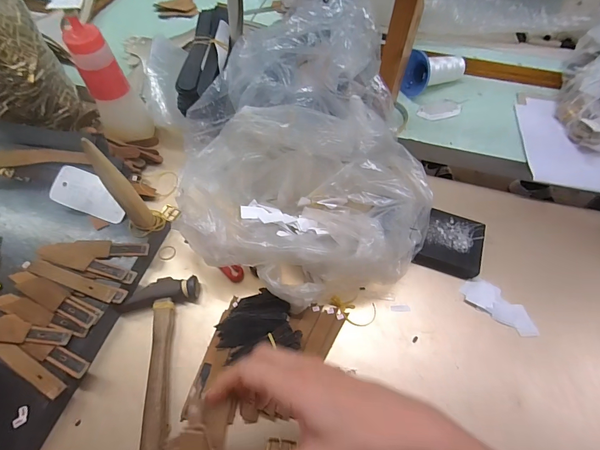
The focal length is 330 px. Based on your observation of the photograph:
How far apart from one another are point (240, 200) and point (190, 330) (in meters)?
0.178

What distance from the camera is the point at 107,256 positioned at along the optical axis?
1.365 ft

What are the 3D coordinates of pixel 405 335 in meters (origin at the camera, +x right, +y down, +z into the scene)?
(0.126, 0.133, 0.396)

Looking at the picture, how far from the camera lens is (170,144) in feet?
1.832

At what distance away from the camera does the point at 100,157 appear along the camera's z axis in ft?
1.134

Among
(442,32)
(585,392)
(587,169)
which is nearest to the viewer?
(585,392)

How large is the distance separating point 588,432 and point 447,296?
183 mm

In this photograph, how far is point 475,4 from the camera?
55.7 cm

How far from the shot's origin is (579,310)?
40.3cm

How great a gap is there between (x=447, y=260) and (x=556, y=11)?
1.724 feet

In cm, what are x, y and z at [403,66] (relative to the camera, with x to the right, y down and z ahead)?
(14.6, -22.2, 46.4)

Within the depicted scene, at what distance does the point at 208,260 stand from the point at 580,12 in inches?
29.78

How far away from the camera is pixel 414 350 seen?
0.386m

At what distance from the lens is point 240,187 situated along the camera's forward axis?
0.453 metres

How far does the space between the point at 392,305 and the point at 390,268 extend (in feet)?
0.217

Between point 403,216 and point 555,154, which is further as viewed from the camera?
point 555,154

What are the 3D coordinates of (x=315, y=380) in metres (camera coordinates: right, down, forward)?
(0.010, 0.105, 0.223)

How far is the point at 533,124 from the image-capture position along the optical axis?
1.759 feet

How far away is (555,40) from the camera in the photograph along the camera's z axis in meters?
0.625

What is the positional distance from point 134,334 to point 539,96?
0.717 m

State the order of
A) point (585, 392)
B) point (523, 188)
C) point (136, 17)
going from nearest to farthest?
point (585, 392), point (136, 17), point (523, 188)

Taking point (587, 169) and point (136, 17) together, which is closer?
point (587, 169)

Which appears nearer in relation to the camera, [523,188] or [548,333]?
[548,333]
